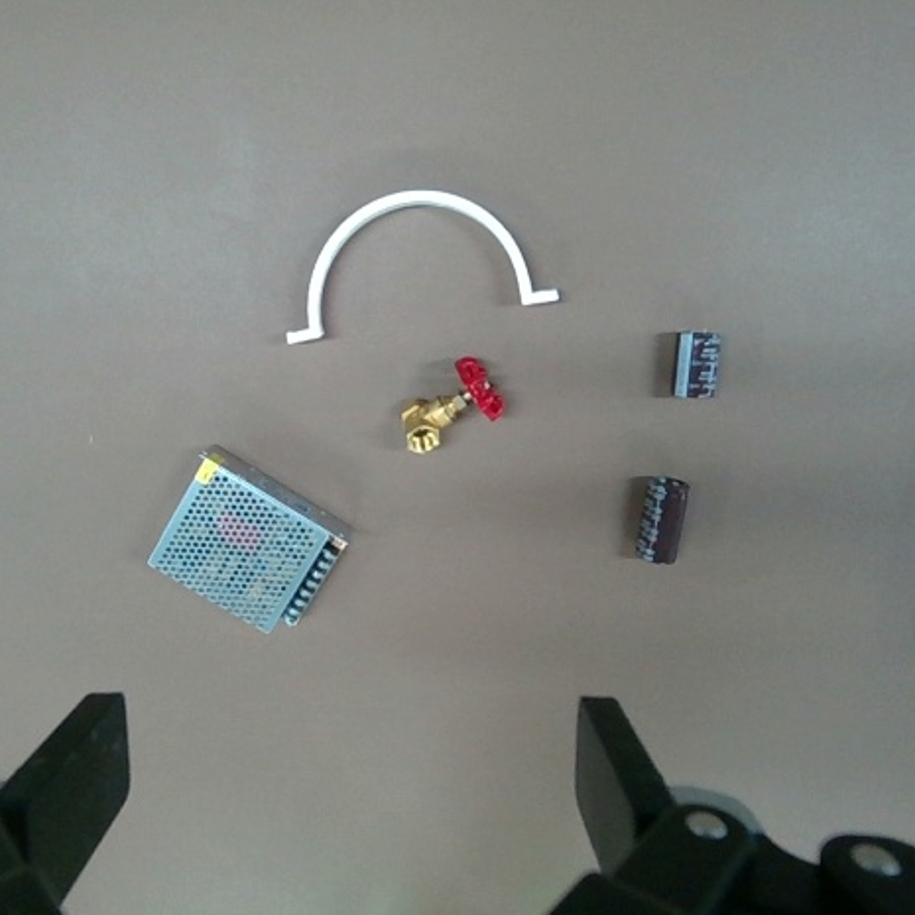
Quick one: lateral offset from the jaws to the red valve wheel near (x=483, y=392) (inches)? About 2.7 inches right, I think.
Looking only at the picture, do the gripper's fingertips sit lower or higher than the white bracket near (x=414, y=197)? The gripper's fingertips are lower in the picture.
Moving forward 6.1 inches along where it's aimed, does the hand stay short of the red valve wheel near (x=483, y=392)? Yep
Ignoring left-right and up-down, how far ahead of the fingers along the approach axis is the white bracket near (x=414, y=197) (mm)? The white bracket near (x=414, y=197): 393 millimetres.
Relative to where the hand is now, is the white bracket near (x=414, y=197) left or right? Right, no doubt.
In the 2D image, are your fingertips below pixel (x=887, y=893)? Nope.
